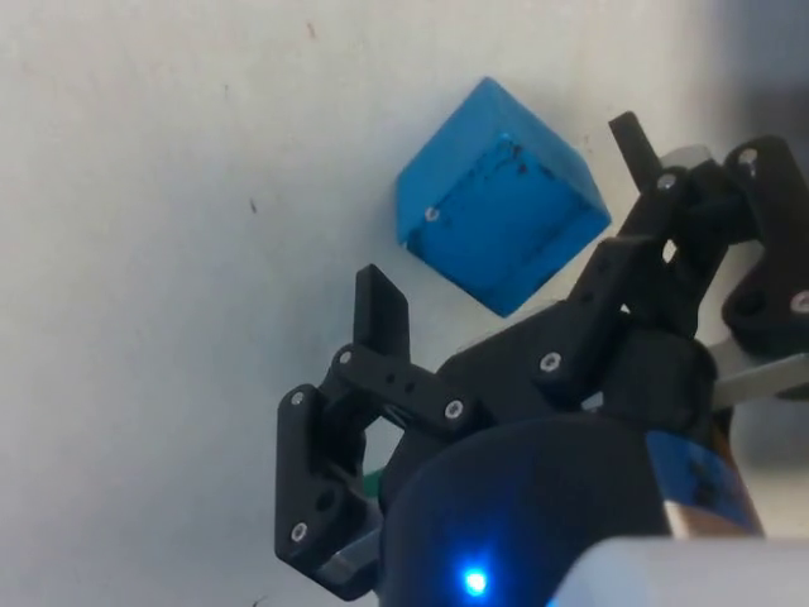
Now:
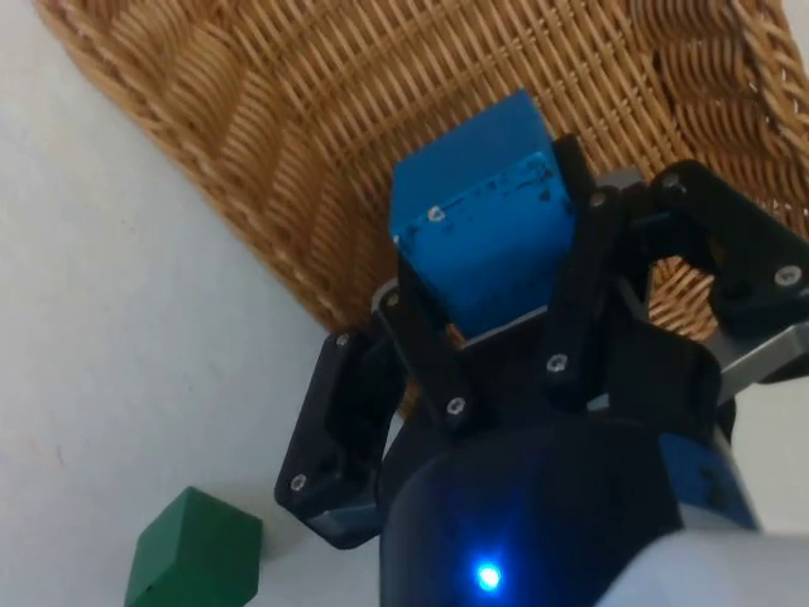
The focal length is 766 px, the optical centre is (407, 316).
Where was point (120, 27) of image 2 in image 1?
out of view
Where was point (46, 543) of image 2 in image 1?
[250, 459]
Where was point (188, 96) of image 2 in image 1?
out of view
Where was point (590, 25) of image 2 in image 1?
out of view
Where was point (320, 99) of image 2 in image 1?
out of view
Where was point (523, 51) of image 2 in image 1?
out of view
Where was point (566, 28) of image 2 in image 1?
out of view
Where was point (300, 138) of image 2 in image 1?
out of view
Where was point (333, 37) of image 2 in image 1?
out of view
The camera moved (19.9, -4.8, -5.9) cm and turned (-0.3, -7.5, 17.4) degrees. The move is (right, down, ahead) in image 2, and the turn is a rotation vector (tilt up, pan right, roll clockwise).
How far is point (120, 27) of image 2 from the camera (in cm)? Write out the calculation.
In image 1: out of view, so can't triangulate
Depth ≈ 23.4 cm
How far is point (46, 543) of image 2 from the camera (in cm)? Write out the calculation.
In image 1: (250, 459)
Lens distortion: small
With the camera's turn undone = (250, 459) rotated by (0.3, 7.5, -17.4) degrees = (399, 478)
Parallax in x = 399 − 46 = 353 px
Pixels from centre = 399 − 407 = -8 px
Depth = (focal length × move right − pixels from centre × move ahead) ÷ parallax = (766 × 19.9 − (-8) × (-5.9)) ÷ 353 = (15243.4 − 47.2) ÷ 353 = 15196.2 ÷ 353 = 43.0 cm
